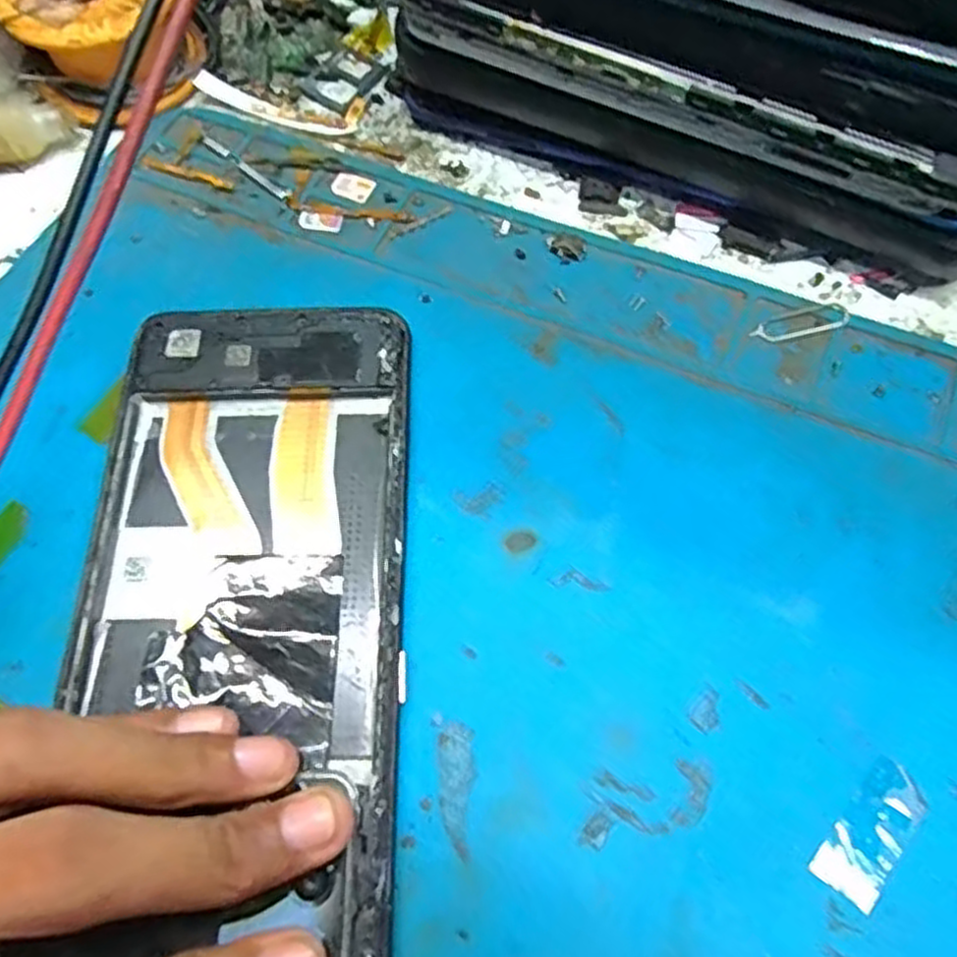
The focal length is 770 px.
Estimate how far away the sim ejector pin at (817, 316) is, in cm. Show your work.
Opposite edges: (751, 337), (848, 311)
Real size: about 2.6 cm
Apparent size = sqrt((848 - 751)^2 + (337 - 311)^2) = 100 px
Distance from the camera = focal length * real size / apparent size = 770 * 2.6 / 100 = 20.0 cm
